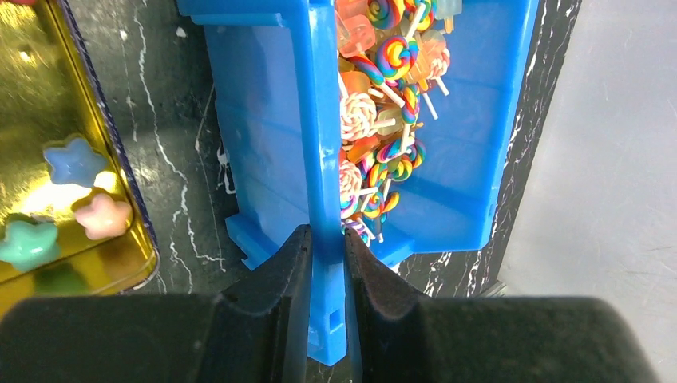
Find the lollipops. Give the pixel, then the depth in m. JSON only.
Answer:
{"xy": [358, 116], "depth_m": 0.187}

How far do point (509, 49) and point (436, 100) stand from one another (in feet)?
0.180

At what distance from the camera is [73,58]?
149 mm

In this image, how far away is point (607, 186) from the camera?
1.770ft

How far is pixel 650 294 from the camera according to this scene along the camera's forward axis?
530mm

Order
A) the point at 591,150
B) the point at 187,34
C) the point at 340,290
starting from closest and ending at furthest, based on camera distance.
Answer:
the point at 340,290, the point at 187,34, the point at 591,150

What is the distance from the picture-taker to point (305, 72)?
108mm

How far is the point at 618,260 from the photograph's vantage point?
1.806 ft

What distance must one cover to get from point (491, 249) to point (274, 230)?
0.521 metres

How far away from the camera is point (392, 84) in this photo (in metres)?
0.200

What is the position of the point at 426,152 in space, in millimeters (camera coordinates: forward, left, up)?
(255, -70, 32)

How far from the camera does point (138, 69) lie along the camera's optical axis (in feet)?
0.560

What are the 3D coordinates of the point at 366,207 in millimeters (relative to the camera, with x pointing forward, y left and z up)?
(243, -24, -9)

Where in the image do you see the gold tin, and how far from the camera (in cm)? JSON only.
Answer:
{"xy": [48, 96], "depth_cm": 14.8}

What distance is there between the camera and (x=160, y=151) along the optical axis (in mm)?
191

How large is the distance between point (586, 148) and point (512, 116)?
0.453 metres

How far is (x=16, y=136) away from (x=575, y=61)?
66.9 cm

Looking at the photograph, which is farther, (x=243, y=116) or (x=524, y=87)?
(x=524, y=87)

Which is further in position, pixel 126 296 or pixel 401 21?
pixel 401 21
